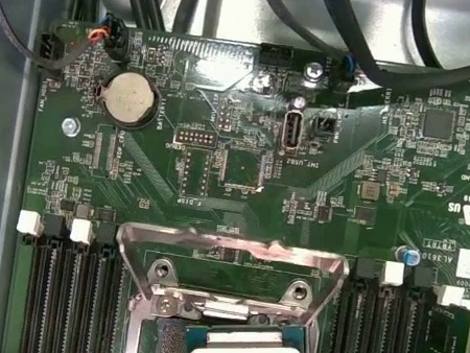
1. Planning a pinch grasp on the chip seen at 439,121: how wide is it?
~12 millimetres
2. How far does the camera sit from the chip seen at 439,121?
~165 millimetres
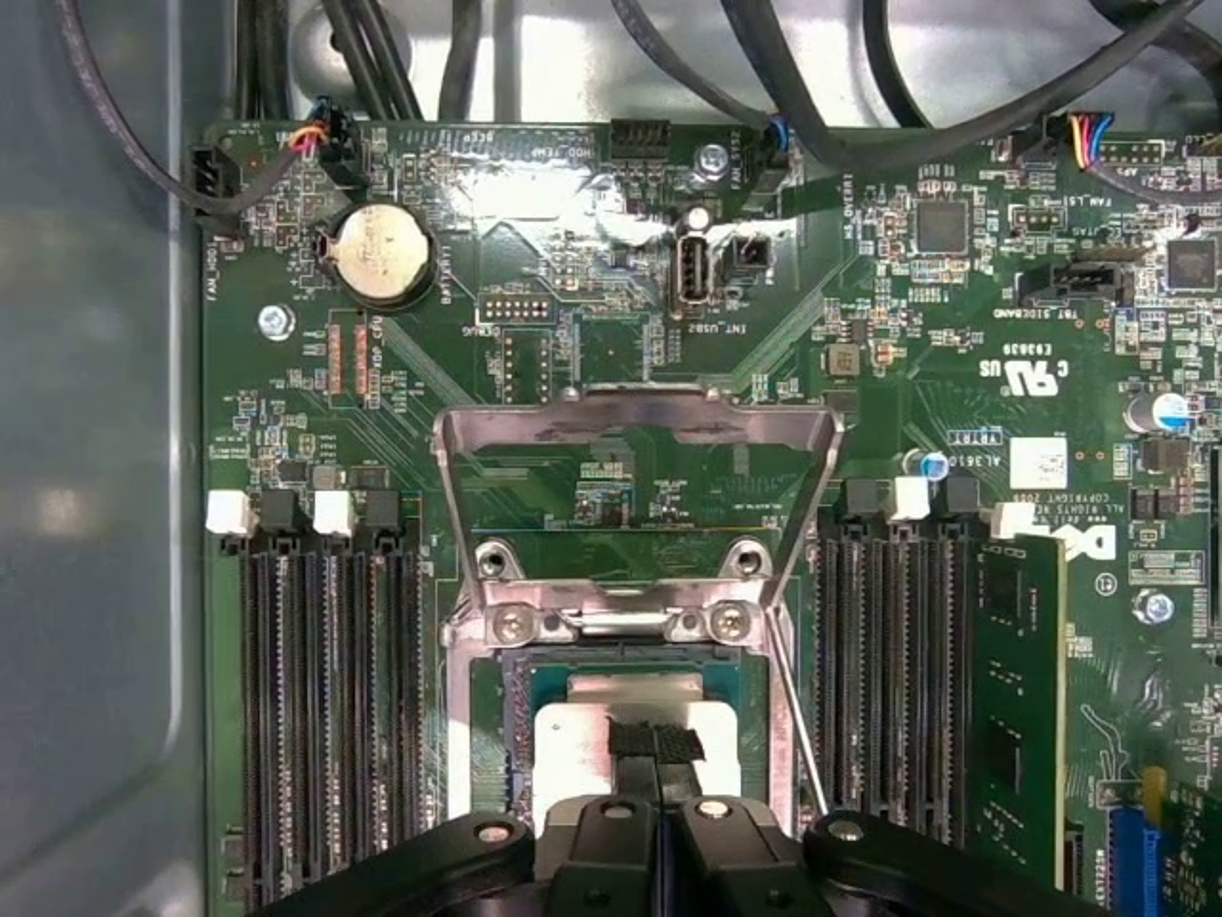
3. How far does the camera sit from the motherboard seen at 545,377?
~168 millimetres
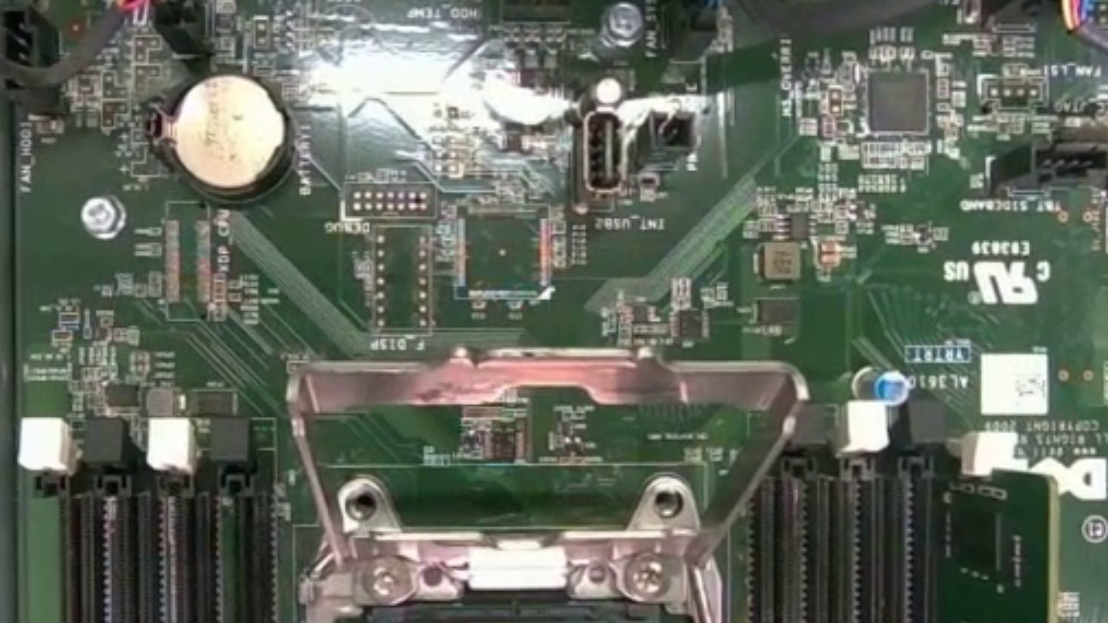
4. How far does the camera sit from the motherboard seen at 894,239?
~163 millimetres
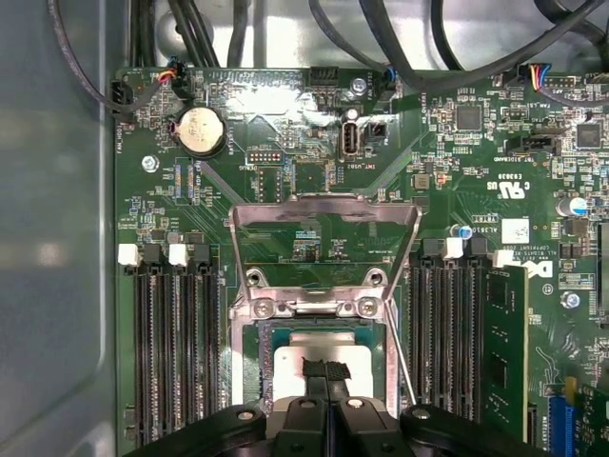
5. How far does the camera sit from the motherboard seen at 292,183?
~175 millimetres
